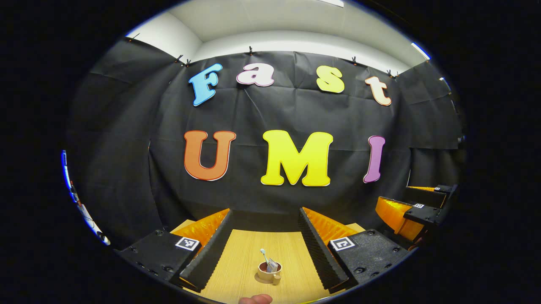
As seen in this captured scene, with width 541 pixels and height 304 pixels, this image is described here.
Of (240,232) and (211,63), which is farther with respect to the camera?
(211,63)

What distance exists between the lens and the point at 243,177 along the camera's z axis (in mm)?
610

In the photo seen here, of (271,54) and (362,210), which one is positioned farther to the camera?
(271,54)

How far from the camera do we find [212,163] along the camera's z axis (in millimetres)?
613

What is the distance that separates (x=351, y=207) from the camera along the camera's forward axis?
579mm

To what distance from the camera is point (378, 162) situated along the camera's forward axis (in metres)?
0.569

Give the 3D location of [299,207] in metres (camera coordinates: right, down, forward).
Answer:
(0.142, 0.292, 0.582)

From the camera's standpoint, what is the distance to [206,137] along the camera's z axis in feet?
2.058

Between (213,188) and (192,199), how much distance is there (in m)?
0.146

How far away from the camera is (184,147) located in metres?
0.609

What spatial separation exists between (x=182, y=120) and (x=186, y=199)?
0.502 m

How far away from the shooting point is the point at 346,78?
64.1 cm

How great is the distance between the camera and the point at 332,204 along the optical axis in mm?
577

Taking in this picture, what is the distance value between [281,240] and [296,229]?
10.4 cm

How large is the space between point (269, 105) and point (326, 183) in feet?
1.713

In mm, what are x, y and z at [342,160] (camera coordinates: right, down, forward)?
(363, 39, 593)

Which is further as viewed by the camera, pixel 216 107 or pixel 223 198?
pixel 216 107
